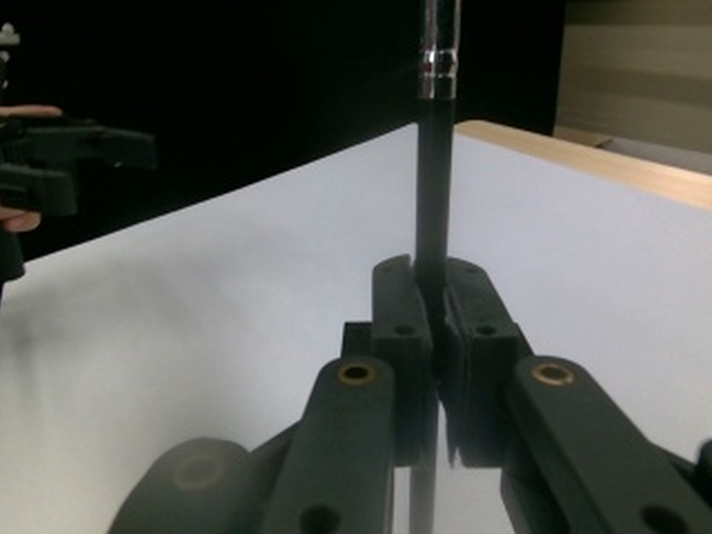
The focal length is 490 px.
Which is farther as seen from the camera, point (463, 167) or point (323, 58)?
point (323, 58)

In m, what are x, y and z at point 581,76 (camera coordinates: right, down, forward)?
(0.723, -0.608, 1.497)

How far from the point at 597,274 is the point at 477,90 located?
958 mm

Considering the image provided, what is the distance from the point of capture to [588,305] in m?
0.291

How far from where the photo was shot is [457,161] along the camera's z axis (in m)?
0.511

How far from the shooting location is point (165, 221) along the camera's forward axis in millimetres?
525

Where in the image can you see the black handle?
[430, 212]

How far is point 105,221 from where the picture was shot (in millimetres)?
874

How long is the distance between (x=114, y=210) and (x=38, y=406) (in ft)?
2.072

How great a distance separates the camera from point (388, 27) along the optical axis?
965mm

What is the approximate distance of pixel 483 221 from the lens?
0.399 meters

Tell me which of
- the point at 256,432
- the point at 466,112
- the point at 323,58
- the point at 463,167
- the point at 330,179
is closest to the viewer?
the point at 256,432

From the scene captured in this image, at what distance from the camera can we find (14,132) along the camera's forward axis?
1.041 ft

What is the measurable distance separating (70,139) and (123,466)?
22.1 cm

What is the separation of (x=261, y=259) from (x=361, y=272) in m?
0.097

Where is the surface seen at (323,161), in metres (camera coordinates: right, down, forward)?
(-0.038, -0.127, 0.585)

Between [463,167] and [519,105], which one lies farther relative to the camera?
[519,105]

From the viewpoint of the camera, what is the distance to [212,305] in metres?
0.372
